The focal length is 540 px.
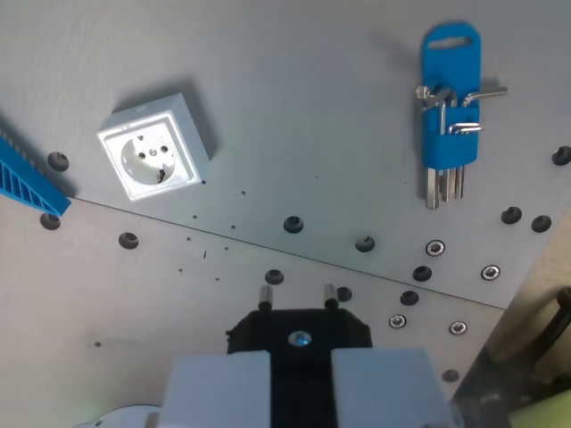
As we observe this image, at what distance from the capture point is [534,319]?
1.632 metres

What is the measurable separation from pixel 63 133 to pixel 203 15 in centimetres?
15.4

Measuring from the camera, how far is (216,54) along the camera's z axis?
1.395 feet

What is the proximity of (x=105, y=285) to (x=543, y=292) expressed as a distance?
141.1cm

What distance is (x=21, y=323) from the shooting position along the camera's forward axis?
1.796 feet

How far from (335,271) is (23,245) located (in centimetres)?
29.0

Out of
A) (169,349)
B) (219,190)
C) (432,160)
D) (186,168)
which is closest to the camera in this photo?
(186,168)

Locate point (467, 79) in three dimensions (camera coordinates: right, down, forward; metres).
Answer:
(0.141, -0.107, 0.430)

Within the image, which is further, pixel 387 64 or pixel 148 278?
pixel 148 278

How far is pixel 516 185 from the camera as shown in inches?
18.82

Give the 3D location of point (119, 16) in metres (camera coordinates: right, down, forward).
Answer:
(-0.126, -0.150, 0.413)

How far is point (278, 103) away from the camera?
0.443 meters

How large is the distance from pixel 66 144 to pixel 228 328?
0.761ft

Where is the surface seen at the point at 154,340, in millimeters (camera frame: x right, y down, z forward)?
(-135, 127, 557)

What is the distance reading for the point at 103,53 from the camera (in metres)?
0.425

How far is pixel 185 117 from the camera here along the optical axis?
0.430 meters

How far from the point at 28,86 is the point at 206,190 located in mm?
163

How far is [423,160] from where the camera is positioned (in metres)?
0.461

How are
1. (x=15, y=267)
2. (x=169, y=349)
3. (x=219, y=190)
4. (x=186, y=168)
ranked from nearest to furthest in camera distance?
(x=186, y=168) < (x=219, y=190) < (x=15, y=267) < (x=169, y=349)

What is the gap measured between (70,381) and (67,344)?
5.1 cm

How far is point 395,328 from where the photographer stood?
55.0 centimetres

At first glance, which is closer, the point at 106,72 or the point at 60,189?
the point at 106,72

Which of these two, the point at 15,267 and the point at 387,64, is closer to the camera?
the point at 387,64
